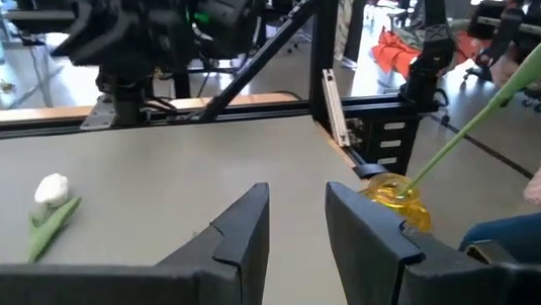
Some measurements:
Pixel column 320, row 41 is at a depth of 58.7 centimeters.
Measured from the camera, pixel column 160, row 219 is 39.1 centimeters away.
Pixel column 39, row 207 appears at a camera distance of 40.5 centimeters.
